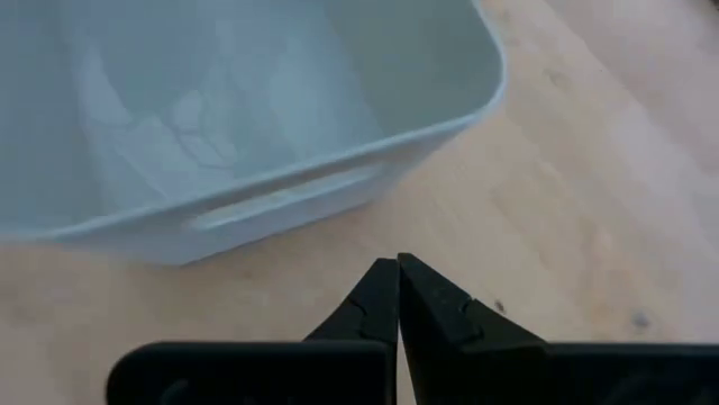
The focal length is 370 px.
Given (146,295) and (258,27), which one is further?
(258,27)

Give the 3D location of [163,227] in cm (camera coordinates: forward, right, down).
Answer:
(9.7, -5.3, 0.6)

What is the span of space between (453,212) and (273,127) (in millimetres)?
100

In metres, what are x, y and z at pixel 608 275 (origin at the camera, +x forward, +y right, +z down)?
(0.201, 0.138, 0.040)

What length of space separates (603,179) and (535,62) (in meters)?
0.089

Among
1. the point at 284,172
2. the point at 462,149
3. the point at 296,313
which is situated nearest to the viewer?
the point at 284,172

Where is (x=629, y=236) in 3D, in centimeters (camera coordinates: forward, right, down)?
(21.4, 15.9, 2.0)

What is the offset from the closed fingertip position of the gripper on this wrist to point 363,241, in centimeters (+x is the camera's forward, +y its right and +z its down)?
(6.3, -0.9, -0.1)

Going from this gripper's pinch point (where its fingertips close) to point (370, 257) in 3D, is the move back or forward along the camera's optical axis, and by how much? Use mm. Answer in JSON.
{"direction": "forward", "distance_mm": 61}

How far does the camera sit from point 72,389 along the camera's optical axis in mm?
127

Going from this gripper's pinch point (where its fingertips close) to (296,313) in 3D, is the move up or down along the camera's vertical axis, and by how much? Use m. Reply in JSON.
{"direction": "down", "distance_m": 0.028}

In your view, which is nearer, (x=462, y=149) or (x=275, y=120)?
(x=275, y=120)

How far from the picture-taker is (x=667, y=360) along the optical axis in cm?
3.5

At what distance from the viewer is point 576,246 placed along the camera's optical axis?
202 mm

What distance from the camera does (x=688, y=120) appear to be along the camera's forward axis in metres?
0.264

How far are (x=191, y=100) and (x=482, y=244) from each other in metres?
0.160

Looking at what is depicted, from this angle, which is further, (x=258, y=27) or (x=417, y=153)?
(x=258, y=27)

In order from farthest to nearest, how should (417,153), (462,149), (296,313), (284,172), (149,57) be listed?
(462,149) > (149,57) > (296,313) > (417,153) > (284,172)

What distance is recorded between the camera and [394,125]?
0.177 metres

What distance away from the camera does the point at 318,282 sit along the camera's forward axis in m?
0.160

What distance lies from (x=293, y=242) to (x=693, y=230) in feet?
0.821

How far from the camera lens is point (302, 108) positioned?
0.605ft

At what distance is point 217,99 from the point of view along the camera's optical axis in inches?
6.90

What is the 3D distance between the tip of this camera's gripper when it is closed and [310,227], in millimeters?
68

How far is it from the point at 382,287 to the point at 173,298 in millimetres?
103

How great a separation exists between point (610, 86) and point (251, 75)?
0.244 meters

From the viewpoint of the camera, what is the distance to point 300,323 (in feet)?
0.502
